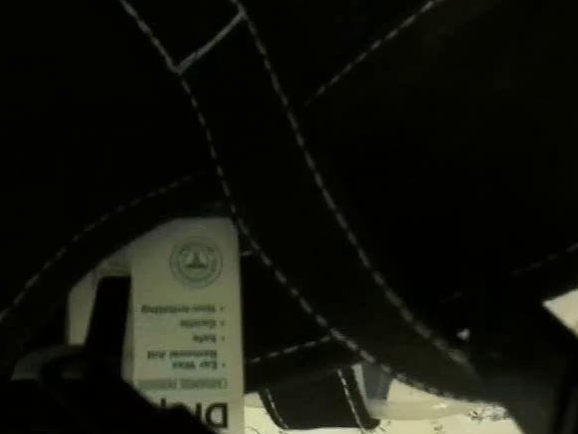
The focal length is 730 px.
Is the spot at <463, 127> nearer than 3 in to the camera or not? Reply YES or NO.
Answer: NO
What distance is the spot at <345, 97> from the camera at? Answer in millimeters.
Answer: 168 mm
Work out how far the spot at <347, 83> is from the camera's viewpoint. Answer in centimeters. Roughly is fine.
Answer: 17 cm
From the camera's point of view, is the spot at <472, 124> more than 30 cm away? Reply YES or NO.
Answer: NO
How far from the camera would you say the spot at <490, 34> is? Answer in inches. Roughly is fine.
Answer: 7 in
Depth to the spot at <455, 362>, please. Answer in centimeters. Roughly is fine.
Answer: 16 cm
